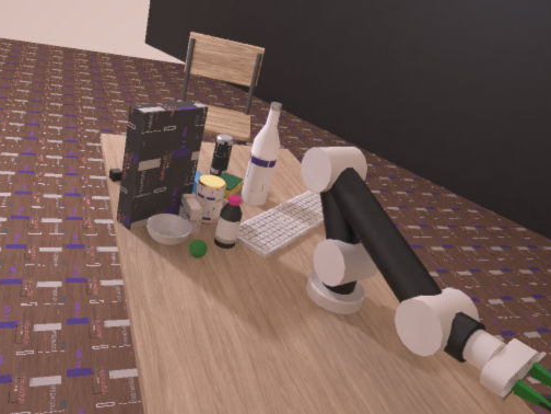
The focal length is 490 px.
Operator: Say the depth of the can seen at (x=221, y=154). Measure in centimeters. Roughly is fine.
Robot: 150 cm
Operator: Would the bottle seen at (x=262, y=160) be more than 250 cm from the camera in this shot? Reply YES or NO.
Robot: NO
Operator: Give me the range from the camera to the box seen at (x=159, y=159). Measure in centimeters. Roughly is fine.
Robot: 113 cm
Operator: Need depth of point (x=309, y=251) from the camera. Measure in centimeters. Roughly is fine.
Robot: 129 cm
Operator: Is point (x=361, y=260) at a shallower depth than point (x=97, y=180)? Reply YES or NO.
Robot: YES
